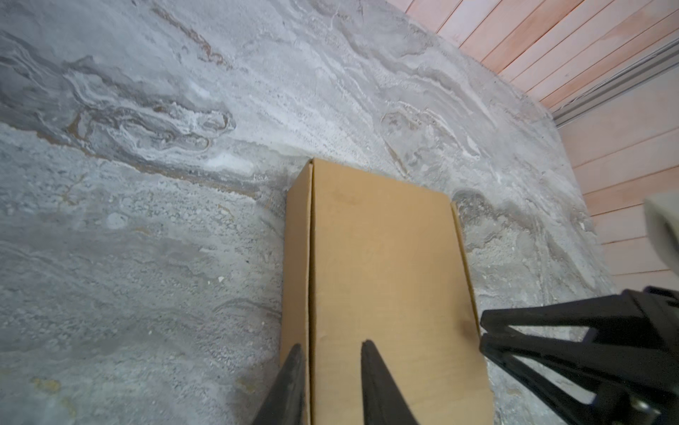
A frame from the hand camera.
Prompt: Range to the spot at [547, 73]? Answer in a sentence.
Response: The camera is separated from the spot at [547, 73] by 0.535 m.

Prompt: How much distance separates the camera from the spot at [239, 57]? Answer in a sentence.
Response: The spot at [239, 57] appears at a camera distance of 0.222 m.

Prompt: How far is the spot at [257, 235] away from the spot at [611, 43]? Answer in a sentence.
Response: From the spot at [257, 235] to the spot at [611, 43] it is 0.774 m.

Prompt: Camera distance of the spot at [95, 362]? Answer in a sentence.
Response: The camera sees the spot at [95, 362] at a depth of 0.126 m.

